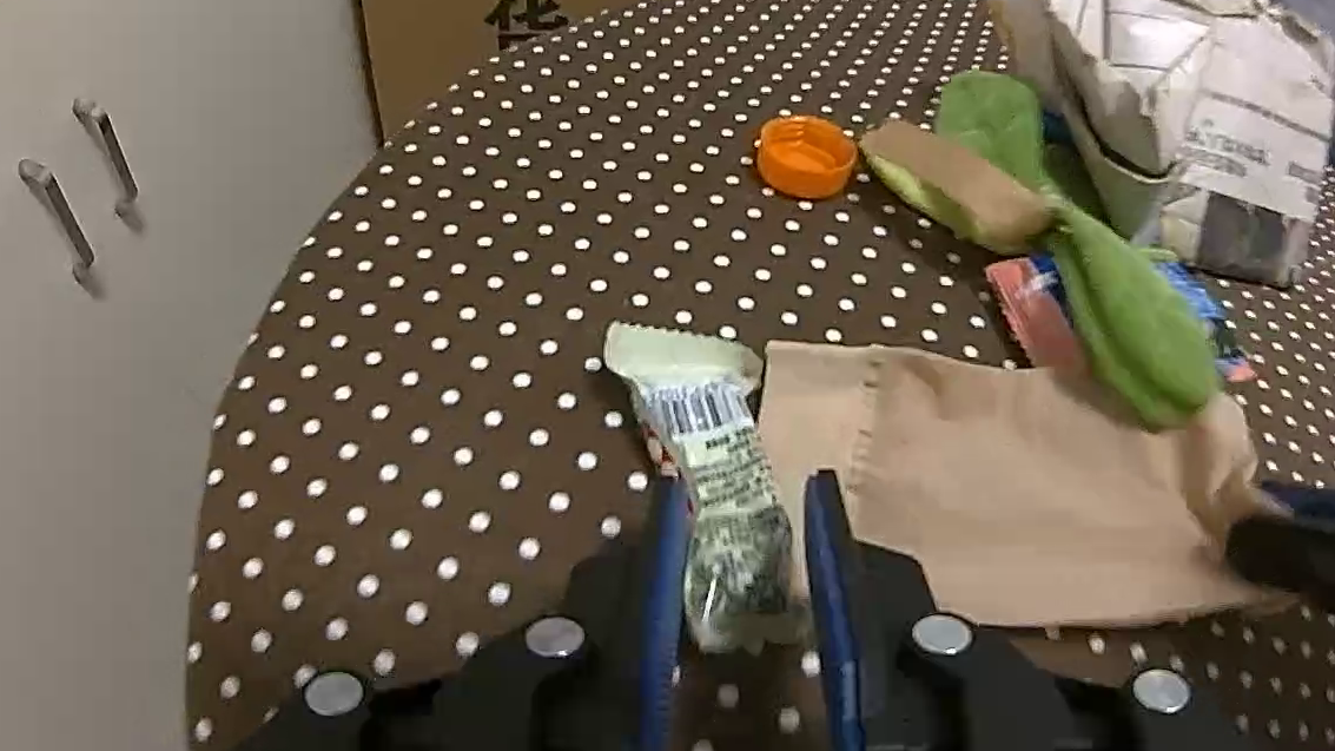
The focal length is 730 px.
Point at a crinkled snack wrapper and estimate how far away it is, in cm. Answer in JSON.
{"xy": [718, 472], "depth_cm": 14.1}
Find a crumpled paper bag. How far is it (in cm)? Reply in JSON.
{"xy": [1183, 83], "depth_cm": 20.0}
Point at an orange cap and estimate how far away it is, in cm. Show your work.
Position in the image: (803, 156)
Endpoints: (754, 157), (859, 157)
Size in the image = 859 - 754 = 105 px
Physical size ~ 3.4 cm
Depth = focal length * physical size / size in the image = 730 * 3.4 / 105 = 23.6 cm
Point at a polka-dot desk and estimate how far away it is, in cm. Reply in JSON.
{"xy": [500, 283], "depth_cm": 18.3}
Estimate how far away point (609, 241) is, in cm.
19.8
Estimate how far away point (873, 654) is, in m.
0.076
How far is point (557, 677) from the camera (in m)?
0.072
